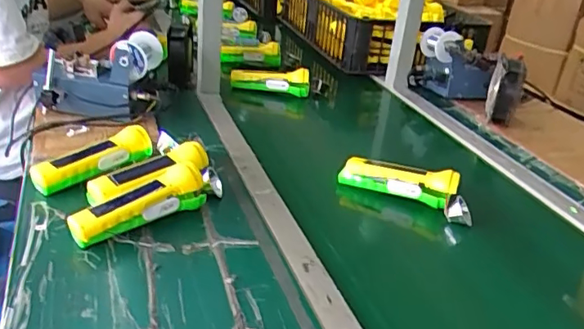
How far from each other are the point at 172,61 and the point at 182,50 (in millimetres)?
38

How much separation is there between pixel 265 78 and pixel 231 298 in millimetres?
602

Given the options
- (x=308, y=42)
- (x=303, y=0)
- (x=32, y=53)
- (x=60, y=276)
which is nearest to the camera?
(x=60, y=276)

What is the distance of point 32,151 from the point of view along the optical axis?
81.0cm

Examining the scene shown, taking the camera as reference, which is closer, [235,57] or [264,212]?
[264,212]

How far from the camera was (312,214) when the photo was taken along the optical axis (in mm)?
1312

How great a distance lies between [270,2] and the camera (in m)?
1.382

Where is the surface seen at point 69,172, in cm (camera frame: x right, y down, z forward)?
(-29.2, 1.0, 71.6)

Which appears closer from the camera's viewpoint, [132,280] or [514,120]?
[132,280]

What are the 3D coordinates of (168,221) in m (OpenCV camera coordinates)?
(-0.153, 0.071, 0.678)

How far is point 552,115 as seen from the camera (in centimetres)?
117.8

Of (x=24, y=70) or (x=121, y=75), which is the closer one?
(x=121, y=75)

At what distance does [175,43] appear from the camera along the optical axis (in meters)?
1.028

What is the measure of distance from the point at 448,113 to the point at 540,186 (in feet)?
1.075

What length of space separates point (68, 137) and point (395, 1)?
0.882 m

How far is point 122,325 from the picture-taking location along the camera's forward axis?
20.86 inches

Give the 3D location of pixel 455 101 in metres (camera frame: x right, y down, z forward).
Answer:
(0.352, -0.134, 1.173)

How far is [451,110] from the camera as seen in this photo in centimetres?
116.0

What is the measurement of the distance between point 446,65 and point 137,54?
64.9 centimetres

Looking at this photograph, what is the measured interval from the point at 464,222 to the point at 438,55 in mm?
530

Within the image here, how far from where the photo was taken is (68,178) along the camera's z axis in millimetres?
710

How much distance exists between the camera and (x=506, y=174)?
93.0cm

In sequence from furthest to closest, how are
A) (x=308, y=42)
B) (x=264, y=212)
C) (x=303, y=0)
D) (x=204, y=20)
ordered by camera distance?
(x=308, y=42) > (x=303, y=0) > (x=204, y=20) > (x=264, y=212)
